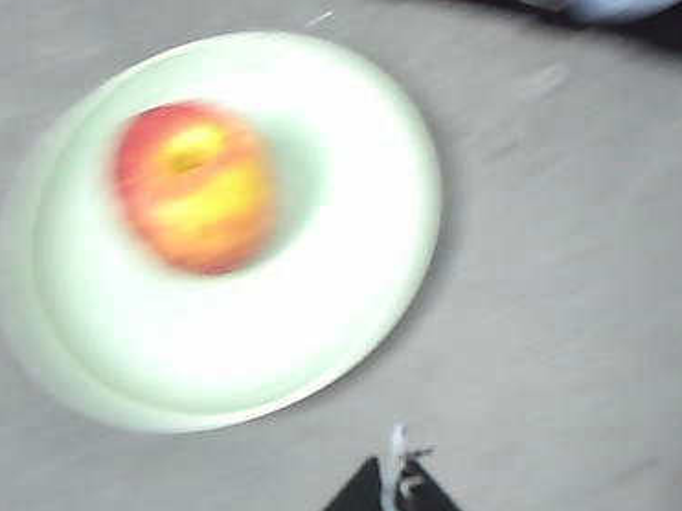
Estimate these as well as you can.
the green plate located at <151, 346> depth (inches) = 15.3
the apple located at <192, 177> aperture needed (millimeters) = 65
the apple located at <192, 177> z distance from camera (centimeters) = 34.6
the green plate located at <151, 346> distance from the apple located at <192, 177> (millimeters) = 89
